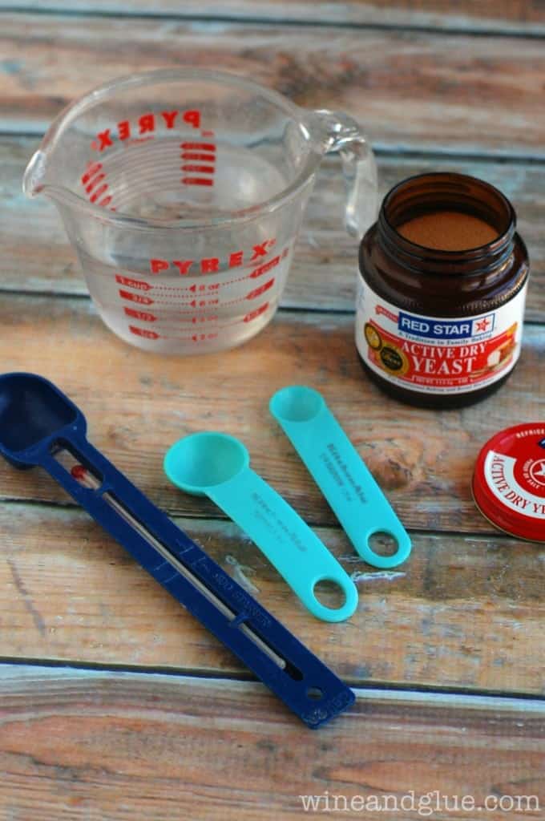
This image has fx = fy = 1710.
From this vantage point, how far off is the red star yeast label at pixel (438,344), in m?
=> 0.607 meters.
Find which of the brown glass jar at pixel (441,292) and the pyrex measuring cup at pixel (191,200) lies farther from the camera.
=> The pyrex measuring cup.
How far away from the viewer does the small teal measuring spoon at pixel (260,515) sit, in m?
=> 0.594 meters.
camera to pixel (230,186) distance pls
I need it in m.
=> 0.693 meters.
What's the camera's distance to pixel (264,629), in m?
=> 0.564 meters.
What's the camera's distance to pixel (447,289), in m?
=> 0.598 meters.
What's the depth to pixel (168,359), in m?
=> 0.661 meters.
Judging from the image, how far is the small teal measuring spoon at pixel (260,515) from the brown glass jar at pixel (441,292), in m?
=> 0.100 meters.
